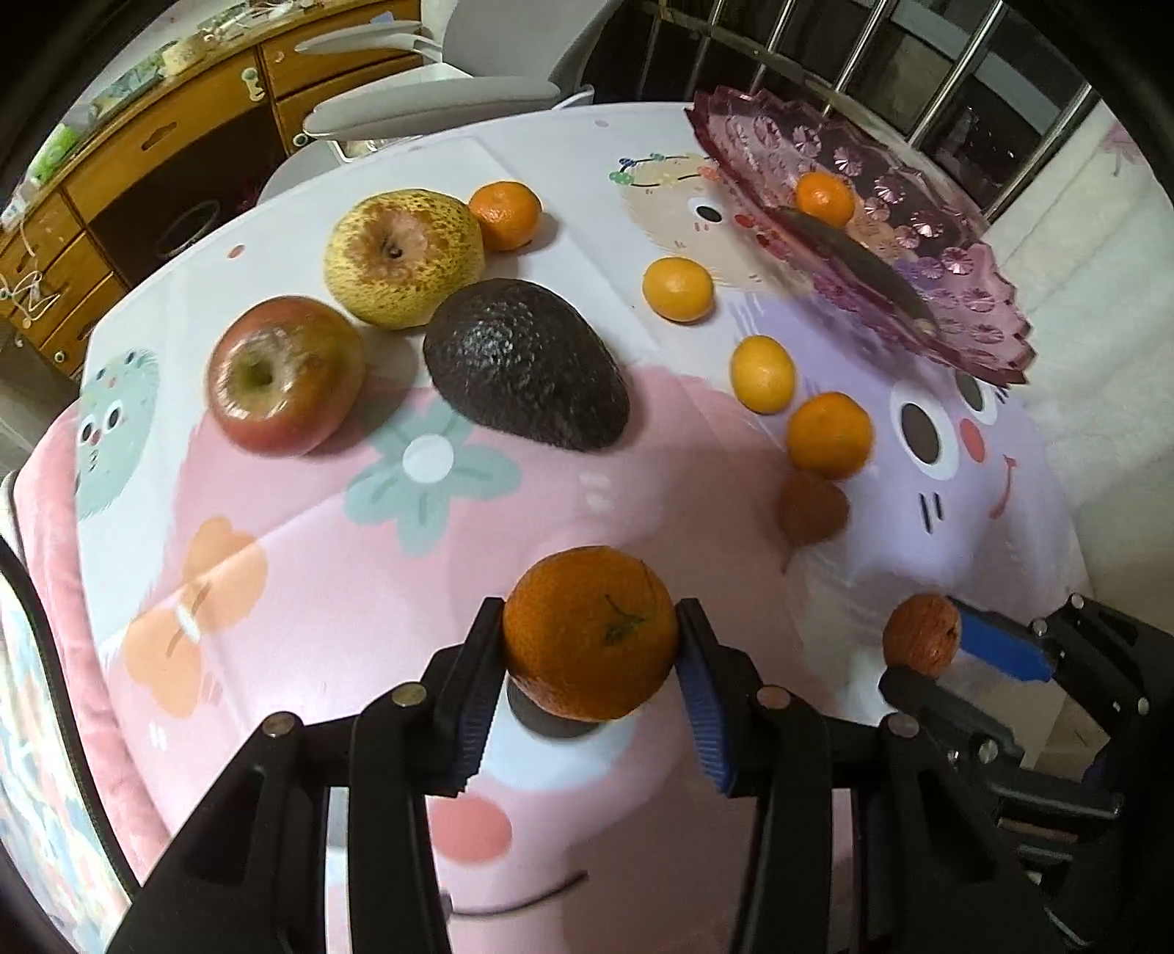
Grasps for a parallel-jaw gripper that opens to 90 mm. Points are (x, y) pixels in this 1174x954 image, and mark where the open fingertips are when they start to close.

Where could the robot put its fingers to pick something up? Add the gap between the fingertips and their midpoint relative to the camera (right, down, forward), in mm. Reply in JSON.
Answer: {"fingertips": [[412, 378], [640, 377]], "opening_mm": 87, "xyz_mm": [-21, -46, 164]}

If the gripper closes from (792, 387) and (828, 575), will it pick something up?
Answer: No

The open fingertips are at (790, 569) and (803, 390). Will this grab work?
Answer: No

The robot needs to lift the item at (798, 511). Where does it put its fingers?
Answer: [[759, 457], [861, 495]]

